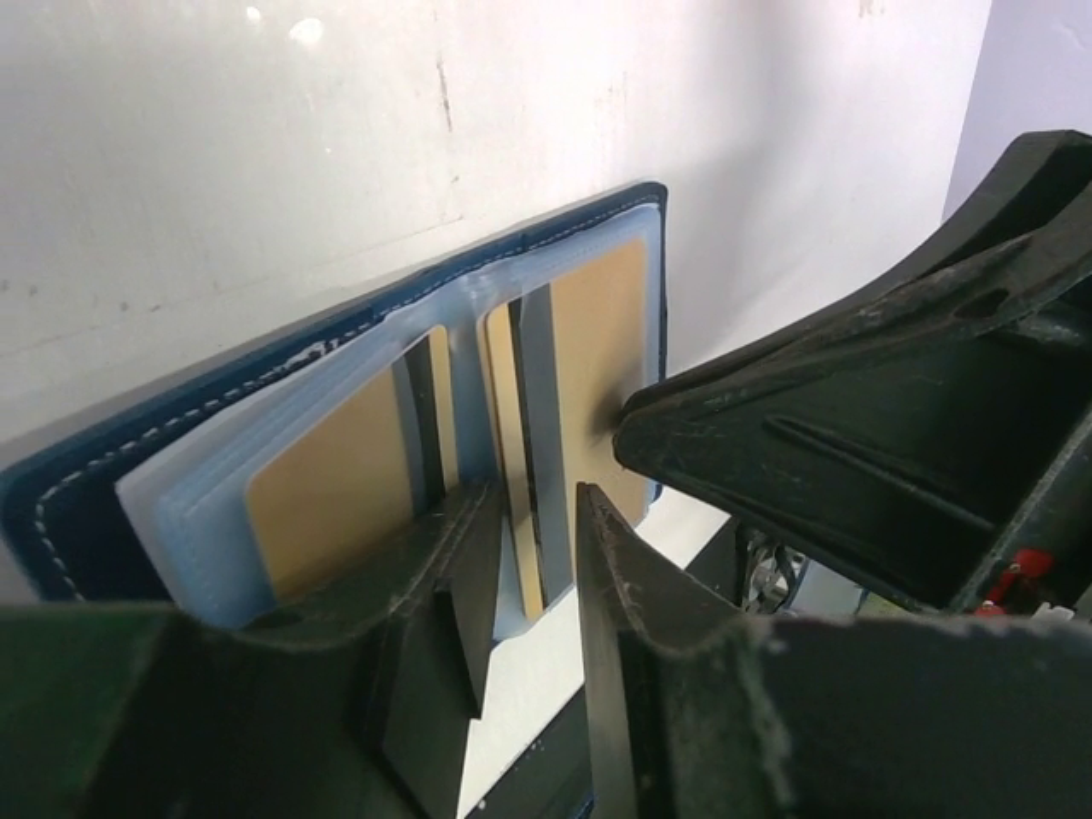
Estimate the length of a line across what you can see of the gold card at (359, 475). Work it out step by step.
Actual size ~ 4.4 cm
Edges: (263, 554), (452, 400)
Size in pixels = sqrt((452 - 263)**2 + (554 - 400)**2) = 244 px
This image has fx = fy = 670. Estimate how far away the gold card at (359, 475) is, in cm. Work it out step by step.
Distance from the camera = focal length * actual size / size in pixels = 670 * 4.4 / 244 = 12.1 cm
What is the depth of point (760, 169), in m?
0.227
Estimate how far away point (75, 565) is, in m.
0.082
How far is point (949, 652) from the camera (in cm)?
3.2
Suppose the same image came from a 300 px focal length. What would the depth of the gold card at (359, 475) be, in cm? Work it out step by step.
Distance from the camera = focal length * actual size / size in pixels = 300 * 4.4 / 244 = 5.4 cm
